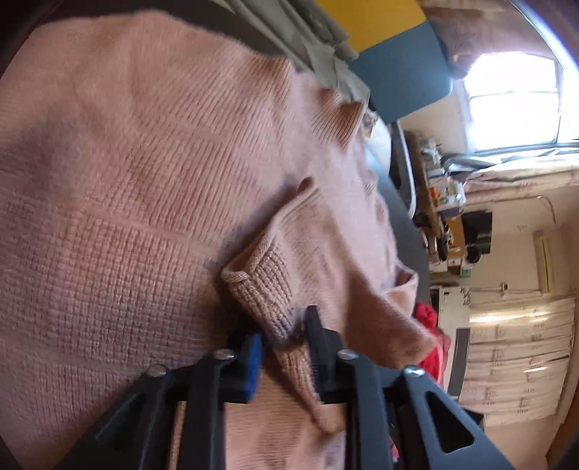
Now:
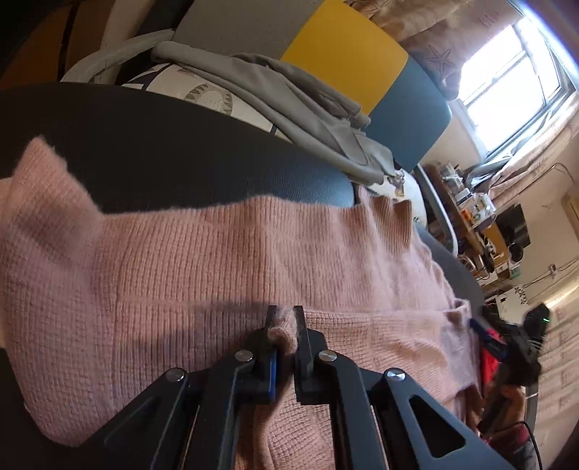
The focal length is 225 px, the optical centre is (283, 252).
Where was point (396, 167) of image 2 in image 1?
[370, 108]
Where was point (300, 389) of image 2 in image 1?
on the gripper
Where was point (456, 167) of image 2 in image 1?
[438, 145]
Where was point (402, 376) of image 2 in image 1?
on the gripper
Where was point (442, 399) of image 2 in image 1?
hidden
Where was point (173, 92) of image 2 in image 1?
out of view
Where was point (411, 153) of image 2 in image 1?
[393, 106]
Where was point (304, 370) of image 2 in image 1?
on the gripper
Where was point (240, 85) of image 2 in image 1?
out of view
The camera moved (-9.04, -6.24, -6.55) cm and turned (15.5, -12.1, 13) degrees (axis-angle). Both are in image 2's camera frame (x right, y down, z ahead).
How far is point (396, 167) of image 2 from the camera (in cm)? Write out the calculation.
Match in image 1: (370, 108)
Lens distortion: too large to triangulate
Estimated depth ≈ 70.5 cm
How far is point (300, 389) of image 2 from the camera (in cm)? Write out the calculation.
Match in image 1: it moves with the camera, so can't triangulate
Estimated depth ≈ 7.0 cm
